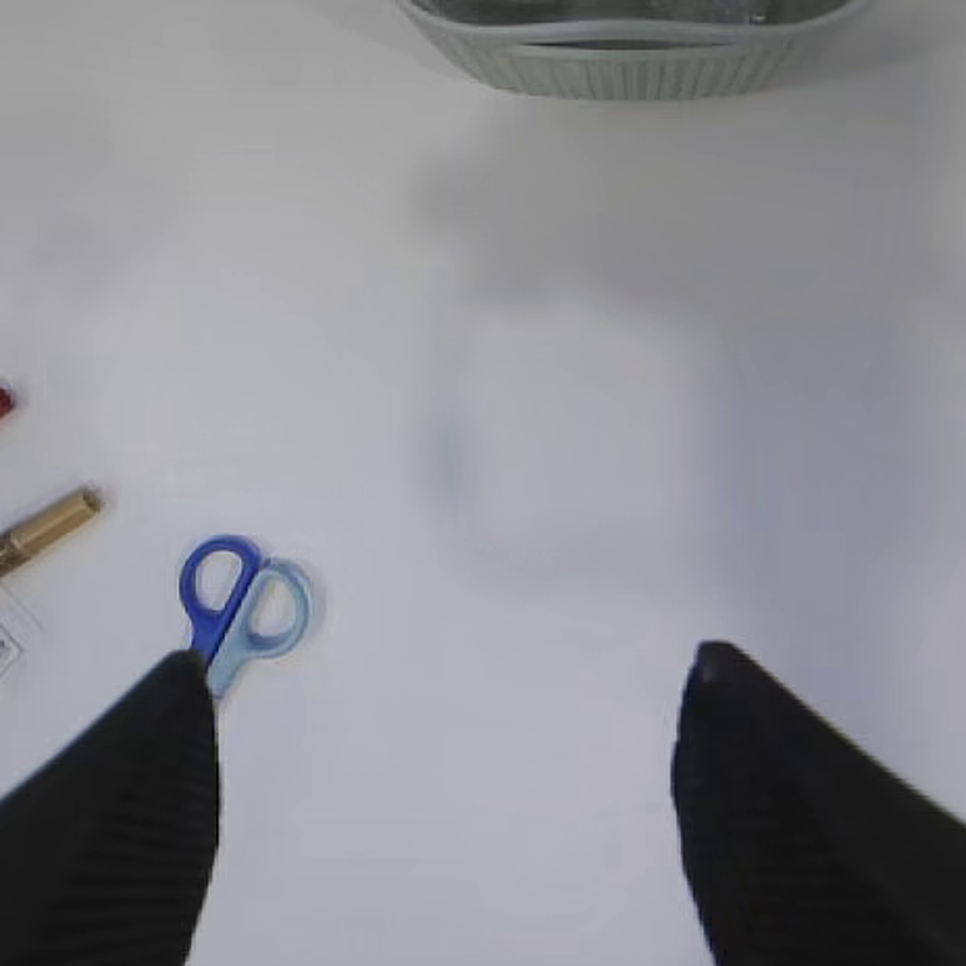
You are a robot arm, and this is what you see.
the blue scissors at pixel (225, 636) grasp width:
1.9 inches.
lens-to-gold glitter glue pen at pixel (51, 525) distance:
15.3 inches.
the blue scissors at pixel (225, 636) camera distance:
15.0 inches.
